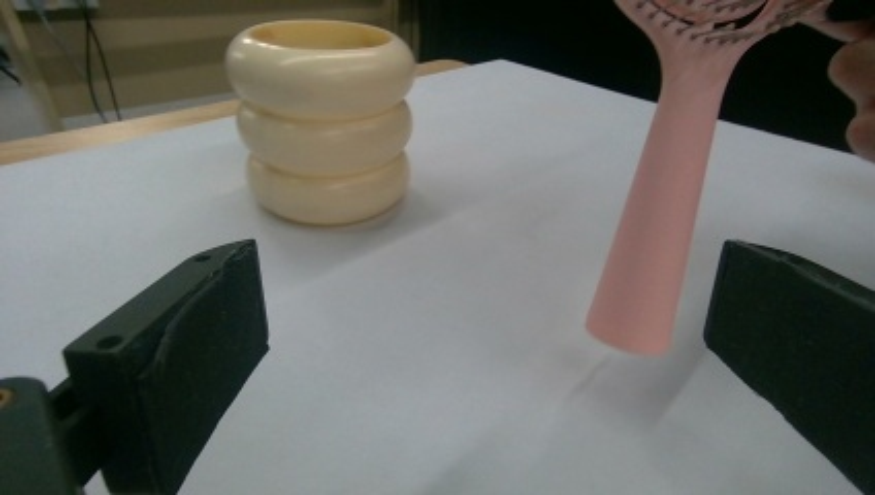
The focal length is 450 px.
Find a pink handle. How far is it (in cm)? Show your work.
Pixel: (630, 320)
Edges: (624, 349), (686, 74)
Apparent size = sqrt((686 - 624)^2 + (349 - 74)^2) = 282 px
Physical size ≈ 9.4 cm
Depth = focal length * physical size / apparent size = 450 * 9.4 / 282 = 15.0 cm
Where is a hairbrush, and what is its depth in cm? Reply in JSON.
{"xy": [702, 31], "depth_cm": 13.2}
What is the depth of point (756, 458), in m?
0.163
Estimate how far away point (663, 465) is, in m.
0.159
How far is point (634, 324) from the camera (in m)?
0.156
